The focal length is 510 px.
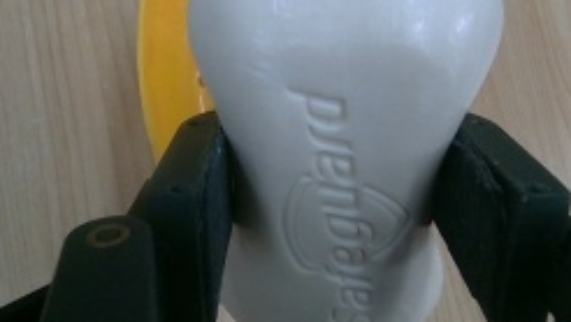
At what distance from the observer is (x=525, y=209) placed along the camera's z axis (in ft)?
0.228

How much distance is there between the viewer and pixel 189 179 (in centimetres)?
7.4

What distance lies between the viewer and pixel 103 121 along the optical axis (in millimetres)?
184

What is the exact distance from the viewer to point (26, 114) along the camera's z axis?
0.586ft

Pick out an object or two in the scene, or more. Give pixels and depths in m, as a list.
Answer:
- white soap bar (349, 137): 0.082 m

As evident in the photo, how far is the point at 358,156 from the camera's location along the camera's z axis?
3.27 inches

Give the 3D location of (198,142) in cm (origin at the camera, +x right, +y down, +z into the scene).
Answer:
(-1.5, -0.3, 8.6)

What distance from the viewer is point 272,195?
8.8cm

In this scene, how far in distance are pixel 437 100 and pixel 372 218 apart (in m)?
0.023

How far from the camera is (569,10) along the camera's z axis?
0.233 metres

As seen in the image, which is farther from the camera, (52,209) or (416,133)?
(52,209)

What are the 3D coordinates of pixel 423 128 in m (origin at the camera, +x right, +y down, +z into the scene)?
(0.023, -0.005, 0.082)

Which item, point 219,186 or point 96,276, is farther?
point 219,186

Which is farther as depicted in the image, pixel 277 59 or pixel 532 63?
pixel 532 63

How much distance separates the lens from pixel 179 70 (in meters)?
0.132

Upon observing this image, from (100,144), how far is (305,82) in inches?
4.94

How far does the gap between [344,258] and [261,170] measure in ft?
0.071

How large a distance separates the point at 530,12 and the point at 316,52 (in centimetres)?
19.3
